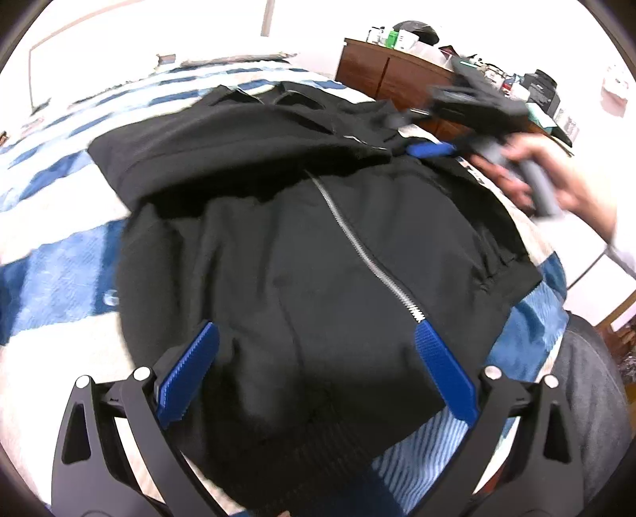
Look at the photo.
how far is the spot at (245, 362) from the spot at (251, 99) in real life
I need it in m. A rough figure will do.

~0.41 m

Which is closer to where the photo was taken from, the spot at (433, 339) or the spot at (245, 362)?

The spot at (433, 339)

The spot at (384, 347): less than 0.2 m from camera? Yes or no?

Yes

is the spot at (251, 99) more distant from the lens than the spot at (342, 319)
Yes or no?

Yes

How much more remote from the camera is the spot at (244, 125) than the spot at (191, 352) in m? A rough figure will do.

~0.16 m

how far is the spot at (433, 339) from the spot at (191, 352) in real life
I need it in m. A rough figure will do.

~0.10 m

